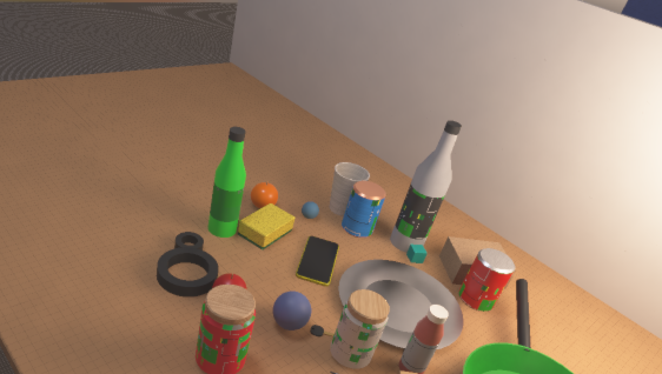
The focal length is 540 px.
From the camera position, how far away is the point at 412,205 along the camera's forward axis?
3.788ft

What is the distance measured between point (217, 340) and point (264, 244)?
346 mm

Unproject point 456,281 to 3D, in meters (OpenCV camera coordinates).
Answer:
(0.263, 0.201, 1.144)

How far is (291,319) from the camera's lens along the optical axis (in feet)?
2.885

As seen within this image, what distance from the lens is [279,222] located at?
1119 millimetres

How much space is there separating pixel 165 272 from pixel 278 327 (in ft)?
0.730

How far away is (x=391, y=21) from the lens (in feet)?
4.793

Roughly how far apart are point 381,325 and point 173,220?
0.505 m

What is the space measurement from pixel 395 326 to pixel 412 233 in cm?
25.5

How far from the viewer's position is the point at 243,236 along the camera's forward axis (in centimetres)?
110.3

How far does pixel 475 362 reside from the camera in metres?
0.922

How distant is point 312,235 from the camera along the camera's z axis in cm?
117.3

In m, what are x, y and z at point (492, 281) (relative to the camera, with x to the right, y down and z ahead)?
(0.309, 0.183, 1.048)

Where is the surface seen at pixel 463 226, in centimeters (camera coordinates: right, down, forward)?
(32.8, 10.0, 136.4)

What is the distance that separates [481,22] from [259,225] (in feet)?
2.290

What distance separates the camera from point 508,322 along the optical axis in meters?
1.082

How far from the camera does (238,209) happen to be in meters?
1.076
